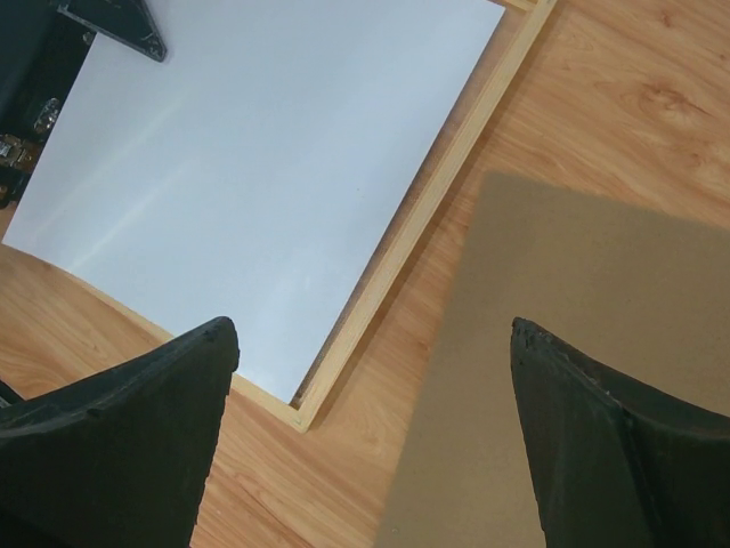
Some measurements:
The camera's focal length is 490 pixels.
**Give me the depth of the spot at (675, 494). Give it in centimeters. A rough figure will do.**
6 centimeters

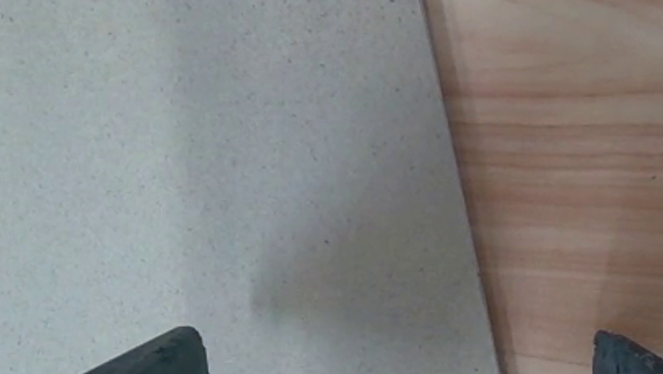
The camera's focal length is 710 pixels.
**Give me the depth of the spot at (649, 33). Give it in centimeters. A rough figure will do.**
12 centimeters

